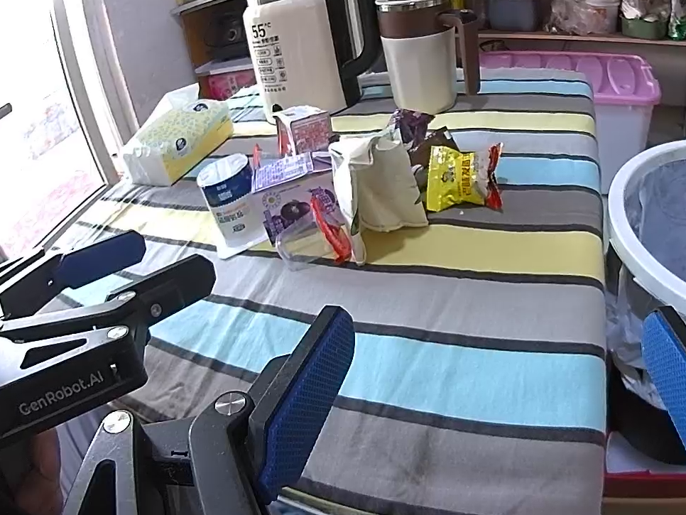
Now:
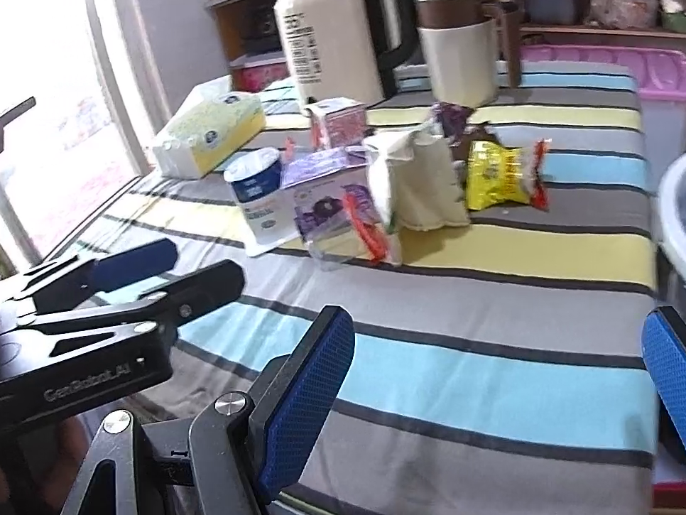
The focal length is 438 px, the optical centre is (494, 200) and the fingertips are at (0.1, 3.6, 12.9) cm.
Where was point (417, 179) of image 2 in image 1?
[377, 183]
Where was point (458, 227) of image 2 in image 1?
[417, 227]
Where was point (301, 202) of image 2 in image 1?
[269, 206]
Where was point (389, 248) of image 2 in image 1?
[353, 248]
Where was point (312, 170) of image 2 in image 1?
[280, 175]
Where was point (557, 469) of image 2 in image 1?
[513, 446]
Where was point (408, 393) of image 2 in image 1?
[373, 381]
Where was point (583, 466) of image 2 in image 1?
[537, 443]
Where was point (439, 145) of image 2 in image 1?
[399, 150]
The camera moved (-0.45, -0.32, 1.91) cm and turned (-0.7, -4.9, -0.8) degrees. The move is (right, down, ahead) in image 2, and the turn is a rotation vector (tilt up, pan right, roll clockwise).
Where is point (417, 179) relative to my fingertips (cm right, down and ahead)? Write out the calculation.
In image 1: (377, 183)
Lens distortion: small
Corrected for the turn = (377, 183) rotated by (0.7, 4.9, 0.8) degrees = (417, 177)
Disparity in y = 177 - 179 = -2 px, too small to triangulate
Depth by eye ≈ 25.8 cm
Right of the camera = (x - centre x) × depth / focal length = (417 - 494) × 25.8 / 438 = -4.5 cm
Down from the camera = (y - centre y) × depth / focal length = (179 - 200) × 25.8 / 438 = -1.2 cm
Offset = (right, down, depth) - fingertips = (-4.5, -1.2, 25.8) - (0.1, 3.6, 12.9) = (-4.6, -4.8, 12.9) cm
Between the fingers? no
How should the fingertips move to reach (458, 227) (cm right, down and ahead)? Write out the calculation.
In image 1: (417, 227)
Lens distortion: small
Corrected for the turn = (417, 227) rotated by (0.7, 4.9, 0.8) degrees = (455, 221)
Disparity in y = 221 - 227 = -6 px, too small to triangulate
Depth by eye ≈ 30.4 cm
Right of the camera = (x - centre x) × depth / focal length = (458 - 494) × 30.4 / 438 = -2.5 cm
Down from the camera = (y - centre y) × depth / focal length = (227 - 200) × 30.4 / 438 = 1.9 cm
Offset = (right, down, depth) - fingertips = (-2.5, 1.9, 30.4) - (0.1, 3.6, 12.9) = (-2.6, -1.7, 17.5) cm
Between the fingers? no
